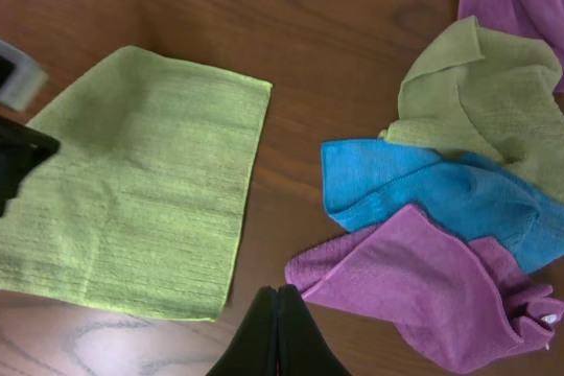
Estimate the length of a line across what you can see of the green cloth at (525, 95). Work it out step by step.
True size ~ 13.5 cm
Edge pixels: (496, 162), (547, 46)
Apparent size = sqrt((547 - 496)**2 + (162 - 46)**2) = 127 px
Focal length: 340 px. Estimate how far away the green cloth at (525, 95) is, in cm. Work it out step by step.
Distance from the camera = focal length * true size / apparent size = 340 * 13.5 / 127 = 36.1 cm
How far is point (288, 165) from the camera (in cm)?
39.7
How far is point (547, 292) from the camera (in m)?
0.329
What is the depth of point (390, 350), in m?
0.368
